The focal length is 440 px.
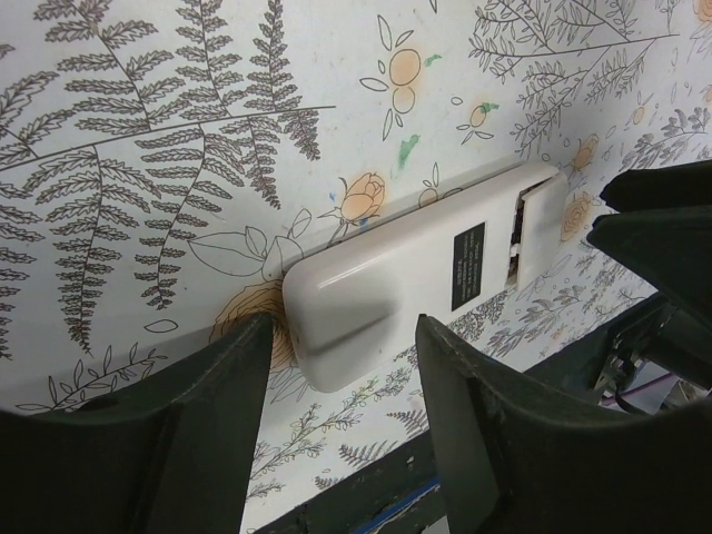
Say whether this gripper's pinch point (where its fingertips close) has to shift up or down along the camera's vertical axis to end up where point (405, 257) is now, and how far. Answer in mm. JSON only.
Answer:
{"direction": "up", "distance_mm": 23}

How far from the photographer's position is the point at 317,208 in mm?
143

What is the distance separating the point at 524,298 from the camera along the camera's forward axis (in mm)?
253

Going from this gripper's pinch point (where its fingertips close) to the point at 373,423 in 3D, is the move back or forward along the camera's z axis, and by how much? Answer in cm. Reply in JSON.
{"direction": "forward", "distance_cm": 7.0}

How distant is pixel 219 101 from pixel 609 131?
0.21 m

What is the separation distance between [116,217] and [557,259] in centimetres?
23.3

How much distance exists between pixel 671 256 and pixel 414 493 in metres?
0.22

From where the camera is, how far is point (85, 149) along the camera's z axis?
0.10 meters

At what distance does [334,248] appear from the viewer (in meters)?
0.14

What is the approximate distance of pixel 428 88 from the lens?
14.7 cm

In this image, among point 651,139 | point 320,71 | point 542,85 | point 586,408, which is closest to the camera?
point 586,408

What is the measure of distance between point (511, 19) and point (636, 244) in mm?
94

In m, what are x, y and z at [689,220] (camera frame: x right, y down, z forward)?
(0.116, -0.017, 0.146)

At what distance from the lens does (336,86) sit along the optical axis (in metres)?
0.13

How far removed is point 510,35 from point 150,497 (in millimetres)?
175

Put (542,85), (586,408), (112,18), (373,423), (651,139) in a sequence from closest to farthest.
(586,408) < (112,18) < (542,85) < (373,423) < (651,139)

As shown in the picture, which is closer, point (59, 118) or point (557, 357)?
point (59, 118)

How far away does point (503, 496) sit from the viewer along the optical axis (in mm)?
68

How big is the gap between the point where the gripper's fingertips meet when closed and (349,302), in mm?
10

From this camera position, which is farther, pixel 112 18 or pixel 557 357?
pixel 557 357

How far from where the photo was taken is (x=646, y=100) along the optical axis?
0.23 metres

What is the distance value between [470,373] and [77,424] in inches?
2.83

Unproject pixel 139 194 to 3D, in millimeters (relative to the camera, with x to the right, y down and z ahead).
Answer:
(-53, -19, 110)

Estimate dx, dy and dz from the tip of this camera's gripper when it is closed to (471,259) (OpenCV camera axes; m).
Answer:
(0.050, -0.022, 0.023)

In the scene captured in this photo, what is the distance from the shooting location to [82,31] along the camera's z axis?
9.0cm

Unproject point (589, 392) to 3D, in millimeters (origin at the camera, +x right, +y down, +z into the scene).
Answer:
(232, 116, 414)

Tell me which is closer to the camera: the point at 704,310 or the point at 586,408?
the point at 586,408
